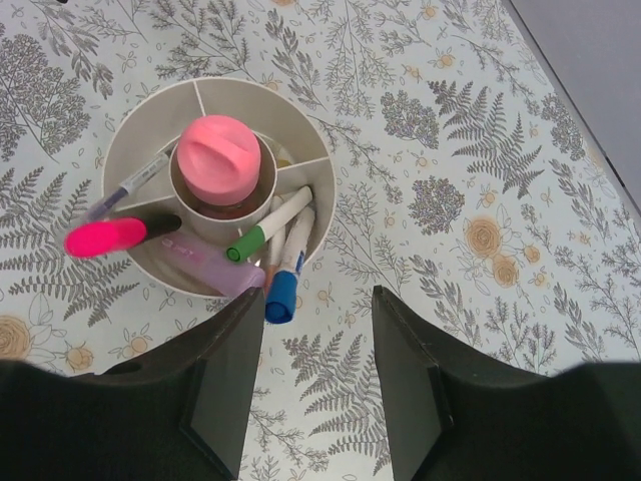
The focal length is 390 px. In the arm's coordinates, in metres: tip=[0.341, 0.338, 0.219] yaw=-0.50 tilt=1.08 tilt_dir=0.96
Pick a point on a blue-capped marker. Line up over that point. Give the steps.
Blue-capped marker: at (281, 298)
Going straight down, the gripper lands at: (294, 303)
Offset right in the picture ≈ -0.007 m
Offset up in the picture ≈ 0.003 m
Picture right, in the arm's axes = (cos(yaw), sin(yaw)) = (cos(-0.50), sin(-0.50)) = (0.878, -0.479)
Picture up, in the arm's axes = (-sin(yaw), cos(yaw)) = (0.479, 0.878)
Move = offset right × picture right + offset up × picture up = -0.007 × (0.878, -0.479) + 0.003 × (0.479, 0.878) = (-0.005, 0.006) m
Target = tip + move = (0.341, 0.338) + (-0.005, 0.006) = (0.336, 0.344) m
Distance to move = √((-0.005)² + 0.006²) = 0.008 m
Lined up to begin with (within 0.02 m)? 0.008 < 0.02, so yes
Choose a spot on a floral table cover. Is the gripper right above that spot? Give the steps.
Floral table cover: at (479, 209)
Going straight down, the gripper lands at: (294, 303)
Offset right in the picture ≈ 0.207 m
Offset up in the picture ≈ 0.104 m
Picture right, in the arm's axes = (cos(yaw), sin(yaw)) = (cos(-0.50), sin(-0.50)) = (0.878, -0.479)
Picture up, in the arm's axes = (-sin(yaw), cos(yaw)) = (0.479, 0.878)
Move = offset right × picture right + offset up × picture up = 0.207 × (0.878, -0.479) + 0.104 × (0.479, 0.878) = (0.232, -0.008) m
Target = tip + move = (0.341, 0.338) + (0.232, -0.008) = (0.573, 0.330) m
Distance to move = √(0.232² + (-0.008)²) = 0.232 m
Lined up (within 0.02 m)? 0.232 ≥ 0.02, so no
